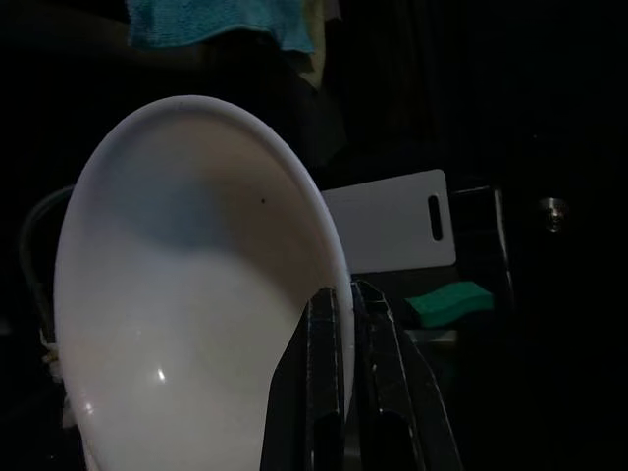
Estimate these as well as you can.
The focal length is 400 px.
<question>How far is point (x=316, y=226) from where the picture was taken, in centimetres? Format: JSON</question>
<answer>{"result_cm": 9.3}</answer>
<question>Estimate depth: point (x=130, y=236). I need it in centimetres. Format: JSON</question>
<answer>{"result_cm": 16.0}</answer>
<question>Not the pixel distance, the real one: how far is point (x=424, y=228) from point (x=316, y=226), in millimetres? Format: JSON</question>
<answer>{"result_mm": 759}</answer>
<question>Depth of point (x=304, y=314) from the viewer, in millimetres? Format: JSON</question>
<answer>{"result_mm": 90}</answer>
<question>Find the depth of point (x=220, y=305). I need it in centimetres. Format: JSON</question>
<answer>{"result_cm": 15.6}</answer>
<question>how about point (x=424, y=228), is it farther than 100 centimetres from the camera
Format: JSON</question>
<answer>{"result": false}</answer>
